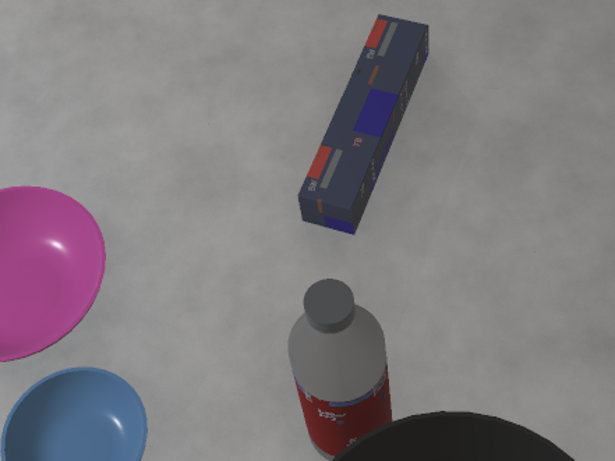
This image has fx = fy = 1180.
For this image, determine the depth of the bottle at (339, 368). 721 millimetres.
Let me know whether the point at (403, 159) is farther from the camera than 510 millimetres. Yep.
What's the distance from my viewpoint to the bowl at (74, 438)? 873 millimetres.
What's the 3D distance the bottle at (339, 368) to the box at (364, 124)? 286 millimetres.
